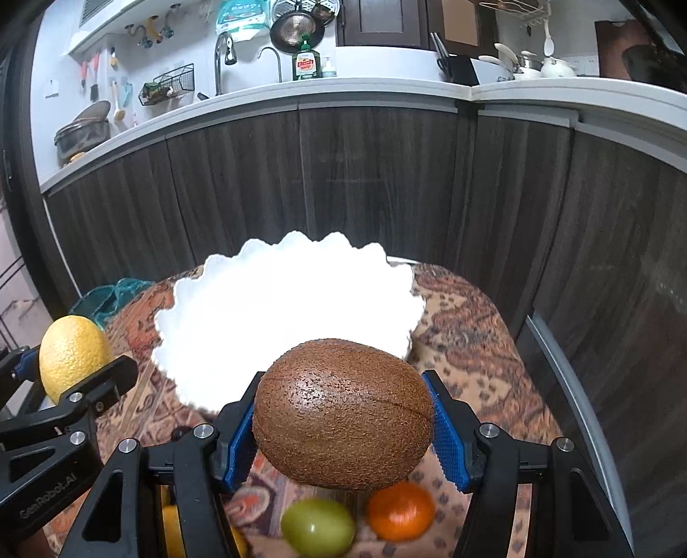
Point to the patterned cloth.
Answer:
(468,352)

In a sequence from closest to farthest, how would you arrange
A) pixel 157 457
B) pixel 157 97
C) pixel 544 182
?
pixel 157 457 → pixel 544 182 → pixel 157 97

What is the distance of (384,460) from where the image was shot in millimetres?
68

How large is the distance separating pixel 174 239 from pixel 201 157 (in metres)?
0.30

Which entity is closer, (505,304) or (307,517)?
(307,517)

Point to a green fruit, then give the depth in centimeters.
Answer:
[318,526], 11.7 centimeters

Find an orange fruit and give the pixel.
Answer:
(399, 510)

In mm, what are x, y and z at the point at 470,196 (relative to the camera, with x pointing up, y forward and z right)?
(225, 675, 338)

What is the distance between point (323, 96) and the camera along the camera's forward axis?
576 millimetres

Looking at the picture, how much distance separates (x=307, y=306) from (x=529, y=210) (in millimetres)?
404

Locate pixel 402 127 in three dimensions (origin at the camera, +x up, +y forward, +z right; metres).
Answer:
(0.377, 0.613, 0.144)

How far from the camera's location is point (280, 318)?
1.106 ft

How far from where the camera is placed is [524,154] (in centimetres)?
38.7

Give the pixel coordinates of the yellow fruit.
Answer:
(70, 354)

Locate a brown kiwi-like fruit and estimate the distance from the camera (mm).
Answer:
(343, 413), 73 mm

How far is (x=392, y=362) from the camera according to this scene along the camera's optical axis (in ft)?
0.30

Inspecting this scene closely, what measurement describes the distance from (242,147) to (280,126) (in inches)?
4.50

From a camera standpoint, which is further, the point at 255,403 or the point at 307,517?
the point at 307,517

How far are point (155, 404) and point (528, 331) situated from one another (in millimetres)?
570

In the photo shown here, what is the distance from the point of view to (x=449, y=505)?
14.7 centimetres

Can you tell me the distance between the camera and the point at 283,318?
0.34m

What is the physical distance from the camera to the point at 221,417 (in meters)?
0.08
